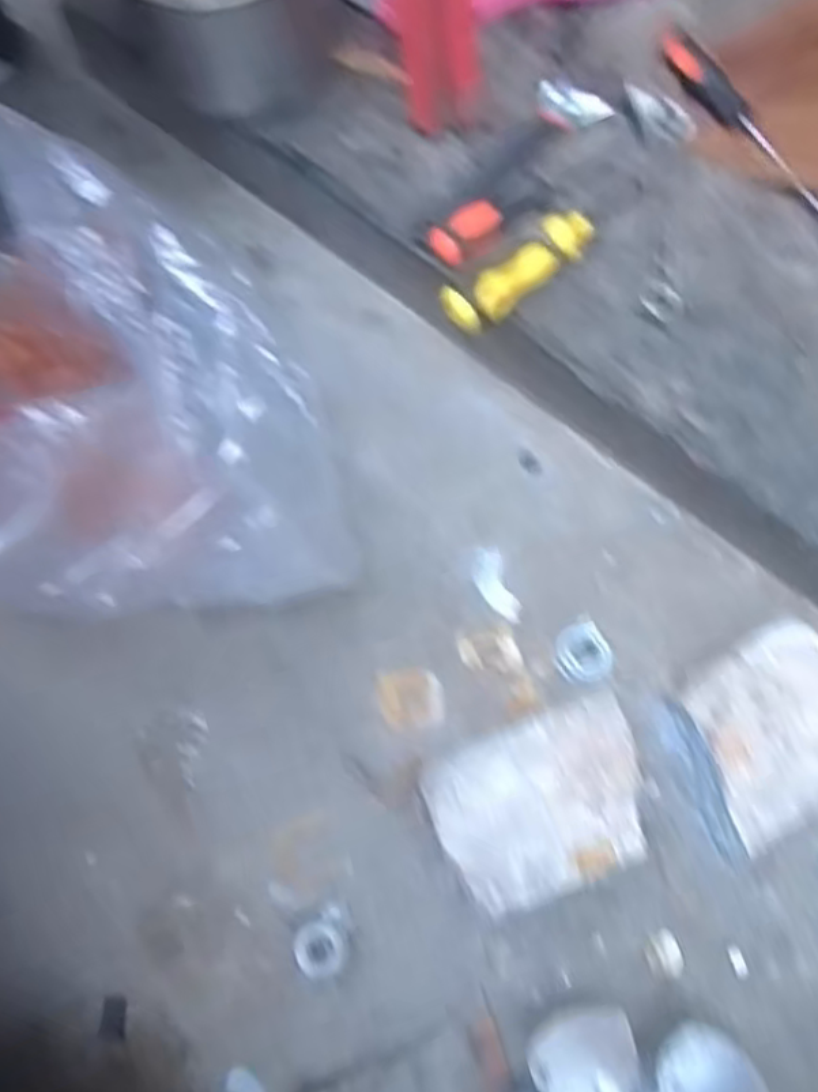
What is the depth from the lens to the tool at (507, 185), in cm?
61.7
